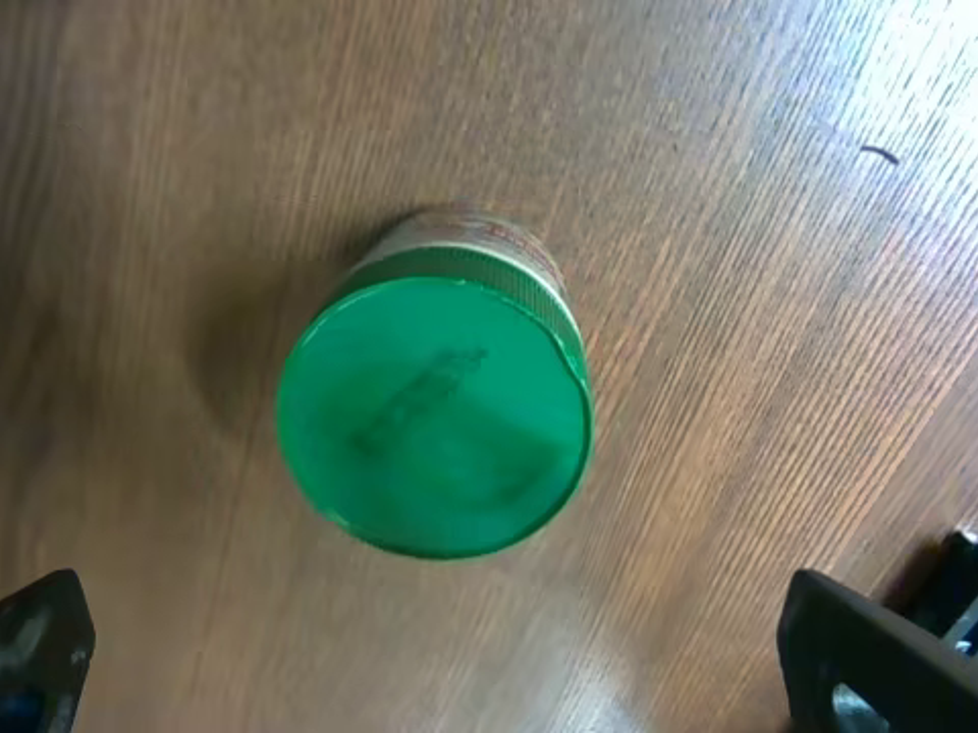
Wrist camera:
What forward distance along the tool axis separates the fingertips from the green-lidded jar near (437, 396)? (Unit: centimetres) ~4.7 cm
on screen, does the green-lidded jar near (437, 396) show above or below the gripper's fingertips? Above
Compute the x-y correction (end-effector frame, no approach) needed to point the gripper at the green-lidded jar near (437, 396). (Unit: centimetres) Left by 0.1 cm; up by 1.0 cm
